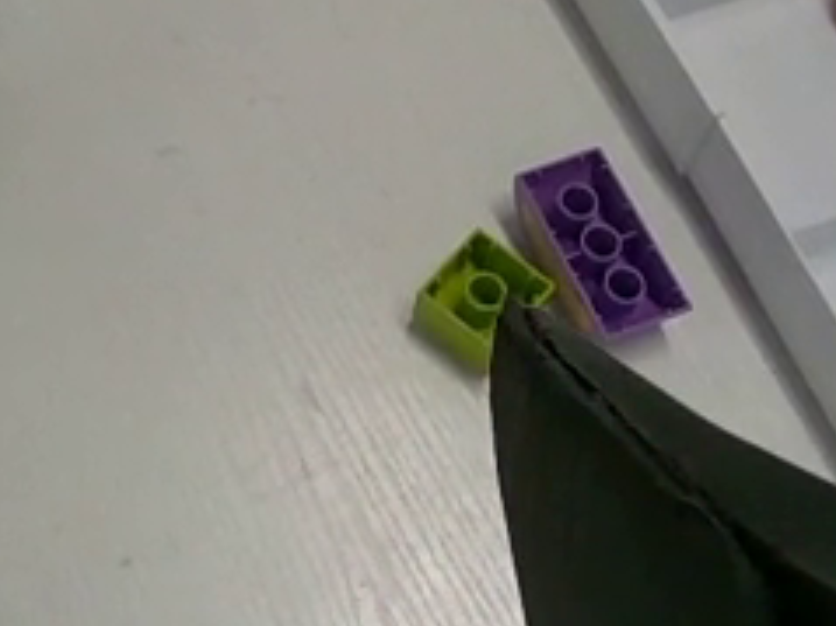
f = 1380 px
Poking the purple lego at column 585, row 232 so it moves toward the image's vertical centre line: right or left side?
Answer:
Right
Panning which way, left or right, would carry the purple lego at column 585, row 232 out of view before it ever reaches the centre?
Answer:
Left
